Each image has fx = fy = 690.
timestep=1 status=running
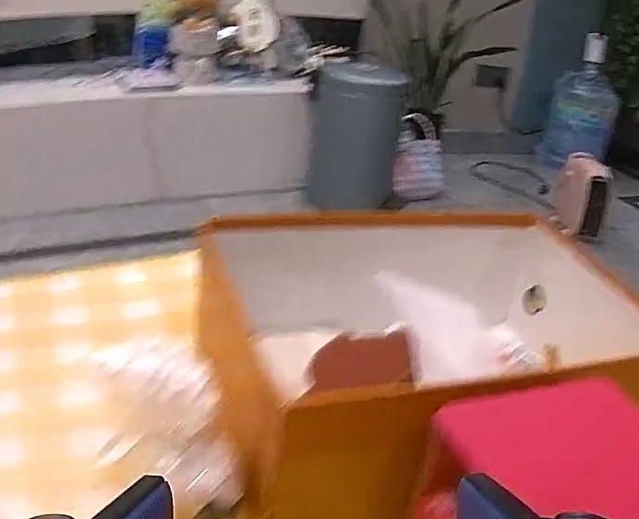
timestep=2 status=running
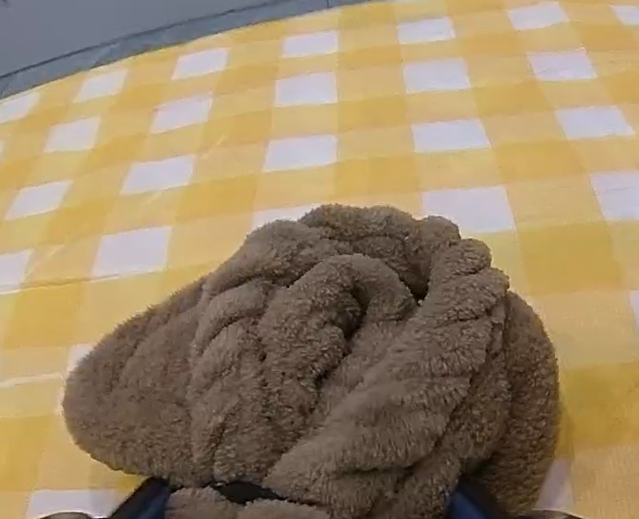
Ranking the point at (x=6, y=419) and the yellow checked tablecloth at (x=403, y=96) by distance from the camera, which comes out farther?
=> the yellow checked tablecloth at (x=403, y=96)
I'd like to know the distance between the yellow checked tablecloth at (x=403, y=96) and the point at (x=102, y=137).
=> approx. 15 centimeters
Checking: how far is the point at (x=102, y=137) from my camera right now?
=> approx. 34 centimeters
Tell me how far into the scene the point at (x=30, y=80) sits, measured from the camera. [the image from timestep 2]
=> approx. 148 centimeters
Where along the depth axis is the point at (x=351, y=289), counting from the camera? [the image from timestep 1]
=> approx. 53 centimeters
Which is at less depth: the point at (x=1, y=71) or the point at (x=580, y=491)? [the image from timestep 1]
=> the point at (x=580, y=491)
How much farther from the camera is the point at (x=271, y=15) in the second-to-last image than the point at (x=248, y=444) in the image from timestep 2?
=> 178 centimeters
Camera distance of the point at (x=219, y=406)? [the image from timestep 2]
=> approx. 13 centimeters
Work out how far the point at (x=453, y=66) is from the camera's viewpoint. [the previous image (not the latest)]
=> approx. 203 centimeters
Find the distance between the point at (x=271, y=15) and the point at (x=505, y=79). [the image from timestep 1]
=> approx. 102 centimeters
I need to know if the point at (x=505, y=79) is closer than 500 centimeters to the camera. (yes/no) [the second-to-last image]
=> yes
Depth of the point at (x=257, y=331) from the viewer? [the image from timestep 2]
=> approx. 15 centimeters
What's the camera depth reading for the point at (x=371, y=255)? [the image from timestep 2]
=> approx. 16 centimeters
